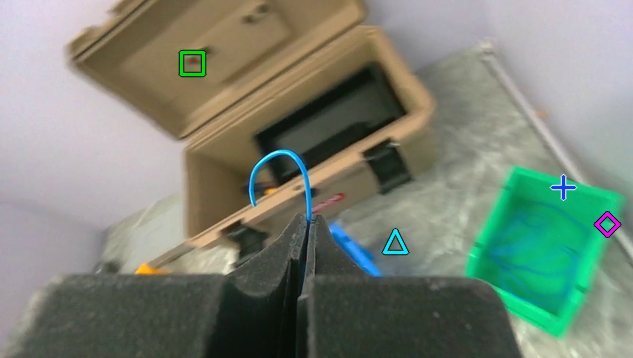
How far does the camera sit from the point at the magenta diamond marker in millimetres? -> Roughly 367 millimetres.
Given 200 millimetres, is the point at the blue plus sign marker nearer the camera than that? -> no
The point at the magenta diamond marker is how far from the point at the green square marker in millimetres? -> About 637 millimetres.
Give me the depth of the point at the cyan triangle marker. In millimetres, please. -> It's 553 millimetres away.
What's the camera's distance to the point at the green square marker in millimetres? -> Close to 559 millimetres.
